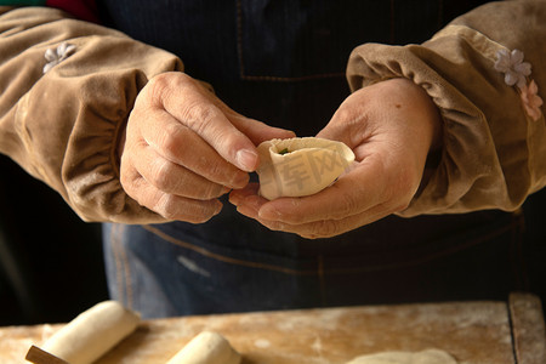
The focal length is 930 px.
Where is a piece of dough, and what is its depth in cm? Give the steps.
Location: (300, 165)
Endpoints: (259, 174), (353, 154)
Apparent span = √((353 − 259)² + (174 − 154)²) = 96 px
Physical span ≈ 7.0 cm
Depth = focal length × physical span / apparent span = 930 × 7.0 / 96 = 67.8 cm
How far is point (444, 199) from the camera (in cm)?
76.5
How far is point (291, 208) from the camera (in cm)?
66.7
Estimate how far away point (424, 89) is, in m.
0.731
